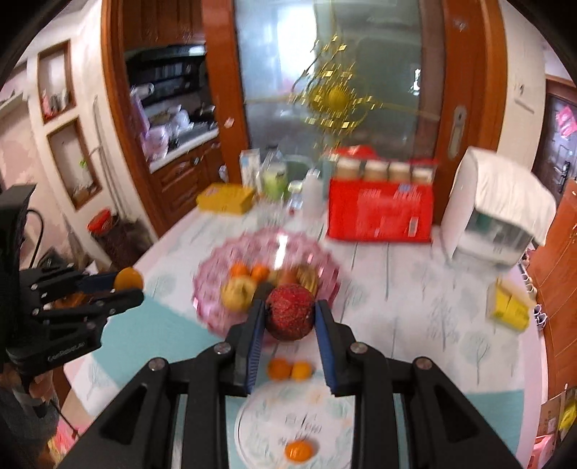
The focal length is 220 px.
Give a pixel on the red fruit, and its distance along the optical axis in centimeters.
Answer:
(290, 311), 11.1 centimeters

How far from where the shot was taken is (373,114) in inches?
19.55

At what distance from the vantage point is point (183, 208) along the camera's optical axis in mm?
1524

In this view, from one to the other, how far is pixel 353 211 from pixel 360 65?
1.357 ft

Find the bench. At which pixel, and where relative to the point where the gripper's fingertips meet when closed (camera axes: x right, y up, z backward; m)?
(415, 289), offset (0.281, -0.055, -0.301)

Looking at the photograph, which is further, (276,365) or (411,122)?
(411,122)

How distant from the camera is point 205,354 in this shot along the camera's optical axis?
0.238ft

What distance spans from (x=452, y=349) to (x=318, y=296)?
0.988ft

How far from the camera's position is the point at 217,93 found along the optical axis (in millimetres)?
586

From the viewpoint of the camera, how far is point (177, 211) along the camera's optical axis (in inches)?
57.95

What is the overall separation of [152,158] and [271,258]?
4.221 feet

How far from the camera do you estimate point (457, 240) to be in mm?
415

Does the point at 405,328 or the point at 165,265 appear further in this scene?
the point at 165,265

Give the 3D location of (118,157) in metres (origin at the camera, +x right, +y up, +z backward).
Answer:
(-1.071, 0.569, -0.982)

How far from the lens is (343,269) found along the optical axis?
490 millimetres

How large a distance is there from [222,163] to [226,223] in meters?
1.41

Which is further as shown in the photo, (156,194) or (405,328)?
(156,194)

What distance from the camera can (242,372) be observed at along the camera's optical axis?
6.9cm

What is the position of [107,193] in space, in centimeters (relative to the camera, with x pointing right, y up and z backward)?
(-125.8, 38.3, -110.7)
